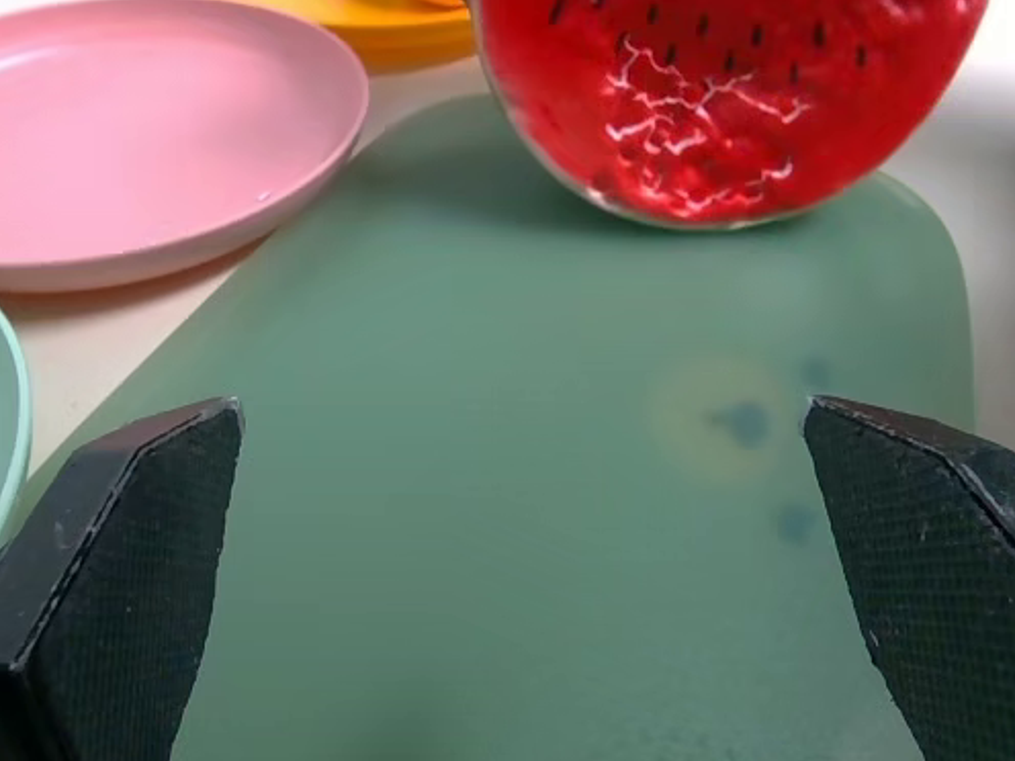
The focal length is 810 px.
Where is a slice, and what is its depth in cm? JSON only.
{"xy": [698, 95], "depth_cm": 25.4}
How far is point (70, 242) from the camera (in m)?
0.27
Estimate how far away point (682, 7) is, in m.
0.24
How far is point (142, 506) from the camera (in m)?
0.07
